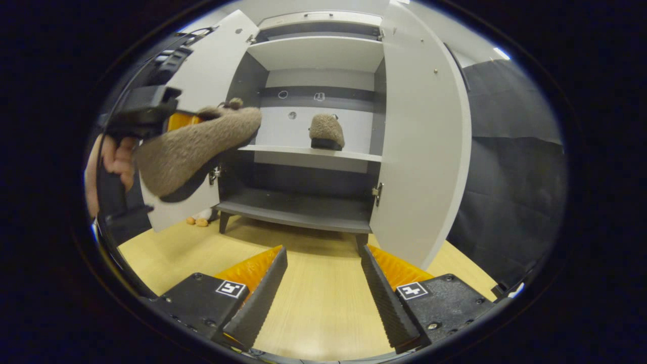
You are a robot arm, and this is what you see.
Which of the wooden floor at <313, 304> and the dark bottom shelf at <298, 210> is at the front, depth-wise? wooden floor
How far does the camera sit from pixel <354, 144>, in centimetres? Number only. 61.2
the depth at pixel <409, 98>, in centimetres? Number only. 20.3
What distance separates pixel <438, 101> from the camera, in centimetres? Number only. 12.9
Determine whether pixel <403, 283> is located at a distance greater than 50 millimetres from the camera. Yes.
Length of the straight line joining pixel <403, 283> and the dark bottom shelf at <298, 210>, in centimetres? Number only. 40.3
